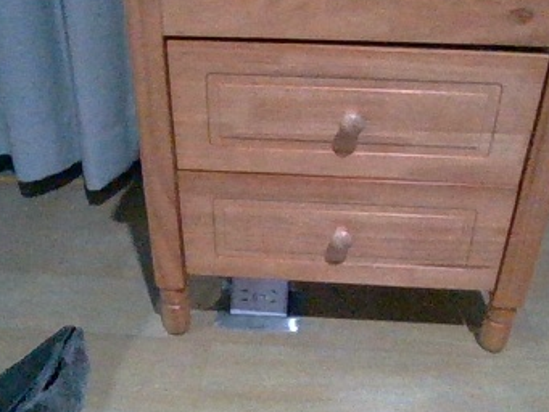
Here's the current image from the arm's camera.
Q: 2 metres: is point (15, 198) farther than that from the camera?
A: no
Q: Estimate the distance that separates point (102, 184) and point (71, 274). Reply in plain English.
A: Somewhere around 0.172 metres.
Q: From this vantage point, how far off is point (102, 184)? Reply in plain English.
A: 1.060 metres.
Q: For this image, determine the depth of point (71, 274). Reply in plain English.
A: Somewhere near 0.958 metres.
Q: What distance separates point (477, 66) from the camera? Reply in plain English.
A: That's 0.594 metres.
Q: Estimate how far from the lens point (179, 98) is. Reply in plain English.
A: Roughly 0.634 metres.
